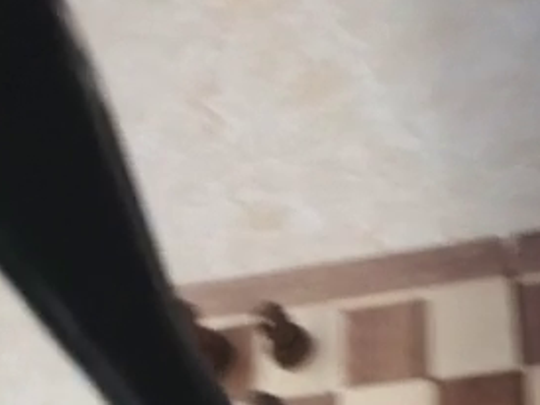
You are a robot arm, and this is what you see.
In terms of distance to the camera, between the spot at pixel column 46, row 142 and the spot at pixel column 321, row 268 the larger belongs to the spot at pixel column 321, row 268.
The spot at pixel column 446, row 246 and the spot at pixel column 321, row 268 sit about 1.8 in from each other.
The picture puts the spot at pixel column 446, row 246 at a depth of 13.6 in.
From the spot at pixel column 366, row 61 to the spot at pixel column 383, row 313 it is 5.7 in.
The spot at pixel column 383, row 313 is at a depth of 13.3 in.
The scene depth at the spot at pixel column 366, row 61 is 17.5 in.
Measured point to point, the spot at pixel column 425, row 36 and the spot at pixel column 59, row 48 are 14.6 in apart.
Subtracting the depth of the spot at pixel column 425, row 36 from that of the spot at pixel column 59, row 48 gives -14.0 in.
